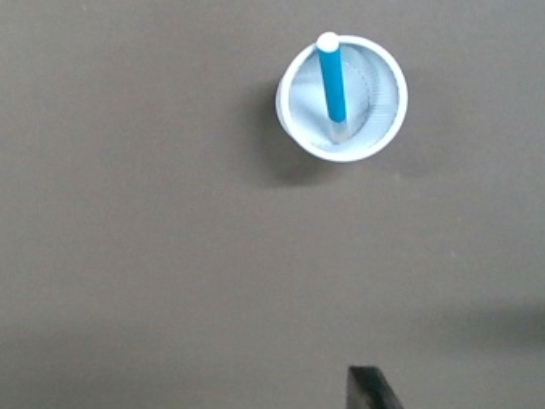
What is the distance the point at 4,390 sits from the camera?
1.844ft

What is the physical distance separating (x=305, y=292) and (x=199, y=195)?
0.424 feet

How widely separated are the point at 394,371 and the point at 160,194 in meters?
0.266

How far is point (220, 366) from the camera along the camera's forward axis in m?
0.577

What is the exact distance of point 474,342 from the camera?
594 mm

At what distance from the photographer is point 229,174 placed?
0.550m

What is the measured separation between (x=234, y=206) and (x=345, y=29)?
7.13 inches

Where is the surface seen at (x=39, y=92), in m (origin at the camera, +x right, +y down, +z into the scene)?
(-0.204, -0.098, 0.523)

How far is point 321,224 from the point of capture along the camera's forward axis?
0.565m

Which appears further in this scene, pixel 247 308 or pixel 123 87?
pixel 247 308

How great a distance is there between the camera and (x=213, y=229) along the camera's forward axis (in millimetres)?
556

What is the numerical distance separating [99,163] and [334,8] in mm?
244

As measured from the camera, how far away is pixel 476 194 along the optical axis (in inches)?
22.58

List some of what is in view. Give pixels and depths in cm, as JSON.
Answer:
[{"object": "blue cup", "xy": [374, 111], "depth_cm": 52.2}, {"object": "blue marker", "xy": [331, 87], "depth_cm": 46.4}]

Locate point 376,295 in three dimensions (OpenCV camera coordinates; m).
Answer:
(0.091, 0.081, 0.580)

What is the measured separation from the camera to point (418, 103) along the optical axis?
1.825ft

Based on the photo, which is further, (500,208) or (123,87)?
(500,208)

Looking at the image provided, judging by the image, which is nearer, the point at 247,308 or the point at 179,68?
the point at 179,68
